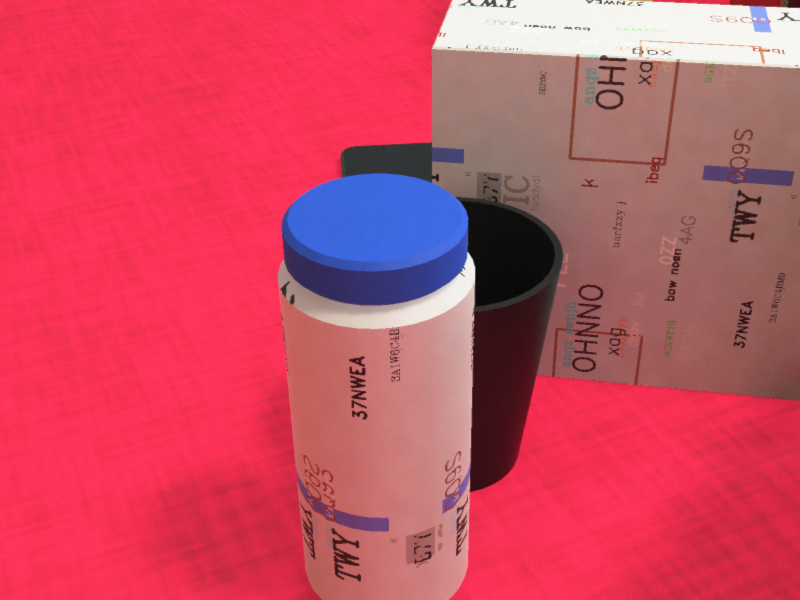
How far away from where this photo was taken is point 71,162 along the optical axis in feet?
2.286

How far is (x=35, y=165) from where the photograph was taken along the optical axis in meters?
0.694

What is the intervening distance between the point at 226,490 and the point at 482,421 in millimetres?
111

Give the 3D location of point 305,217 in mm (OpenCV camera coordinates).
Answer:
(-28, -25, 331)

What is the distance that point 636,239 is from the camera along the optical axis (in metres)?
0.462

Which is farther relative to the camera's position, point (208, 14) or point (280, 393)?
point (208, 14)

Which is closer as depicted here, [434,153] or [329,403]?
[329,403]

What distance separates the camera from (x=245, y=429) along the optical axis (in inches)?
19.10

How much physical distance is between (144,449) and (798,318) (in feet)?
0.929

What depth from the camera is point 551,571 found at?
0.416 m

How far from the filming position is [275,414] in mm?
493

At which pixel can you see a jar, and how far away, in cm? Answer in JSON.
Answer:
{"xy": [380, 384], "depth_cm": 33.0}

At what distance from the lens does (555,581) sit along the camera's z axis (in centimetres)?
41.2

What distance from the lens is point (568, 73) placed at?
427mm

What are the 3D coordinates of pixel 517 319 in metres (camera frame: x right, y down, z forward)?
(0.042, 0.007, 0.395)

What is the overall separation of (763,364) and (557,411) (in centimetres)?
9.2

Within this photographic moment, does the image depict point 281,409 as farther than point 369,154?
No

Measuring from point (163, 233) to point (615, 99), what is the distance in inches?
11.52
